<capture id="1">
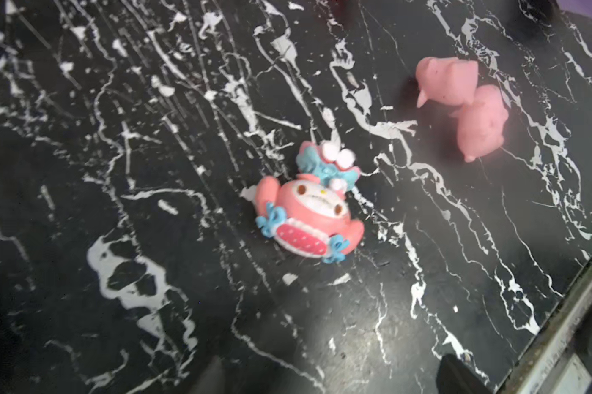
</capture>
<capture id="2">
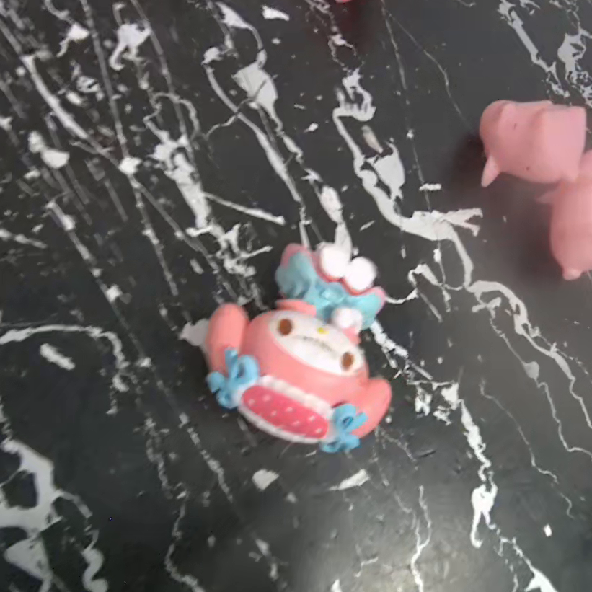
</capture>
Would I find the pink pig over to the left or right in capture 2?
right

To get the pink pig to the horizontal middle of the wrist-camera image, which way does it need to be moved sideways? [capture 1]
left

